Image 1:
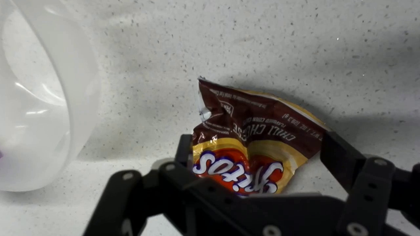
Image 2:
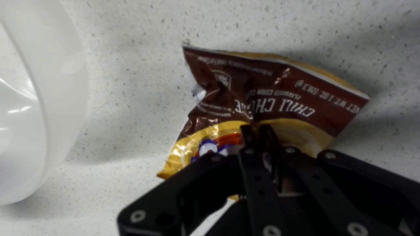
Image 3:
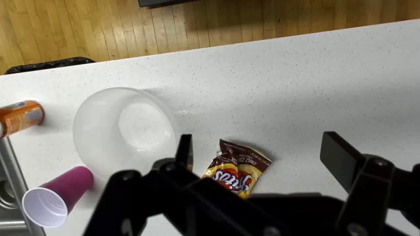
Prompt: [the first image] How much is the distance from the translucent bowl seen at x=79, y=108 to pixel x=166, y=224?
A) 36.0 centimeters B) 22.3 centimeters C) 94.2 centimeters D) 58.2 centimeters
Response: B

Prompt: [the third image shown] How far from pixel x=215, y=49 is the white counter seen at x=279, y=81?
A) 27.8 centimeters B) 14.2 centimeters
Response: B

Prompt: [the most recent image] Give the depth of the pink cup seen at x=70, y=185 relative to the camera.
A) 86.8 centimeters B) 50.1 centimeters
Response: B

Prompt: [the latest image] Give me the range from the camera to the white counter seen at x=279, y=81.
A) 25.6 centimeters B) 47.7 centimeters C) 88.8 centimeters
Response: B

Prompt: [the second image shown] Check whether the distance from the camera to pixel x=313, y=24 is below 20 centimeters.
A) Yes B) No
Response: A

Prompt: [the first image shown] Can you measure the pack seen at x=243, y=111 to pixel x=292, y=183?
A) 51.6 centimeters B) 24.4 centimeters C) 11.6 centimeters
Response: C

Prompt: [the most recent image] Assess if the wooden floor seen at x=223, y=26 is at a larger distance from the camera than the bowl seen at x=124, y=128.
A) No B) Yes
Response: B

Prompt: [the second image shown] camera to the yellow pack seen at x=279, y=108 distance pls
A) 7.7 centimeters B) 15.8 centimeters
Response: B

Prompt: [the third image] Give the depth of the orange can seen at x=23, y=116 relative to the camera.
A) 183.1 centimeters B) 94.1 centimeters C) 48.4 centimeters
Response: C

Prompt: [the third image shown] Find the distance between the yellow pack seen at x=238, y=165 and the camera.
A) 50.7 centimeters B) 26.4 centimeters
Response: A

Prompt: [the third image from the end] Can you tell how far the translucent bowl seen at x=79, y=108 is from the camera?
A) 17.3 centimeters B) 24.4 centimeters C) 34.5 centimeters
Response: A

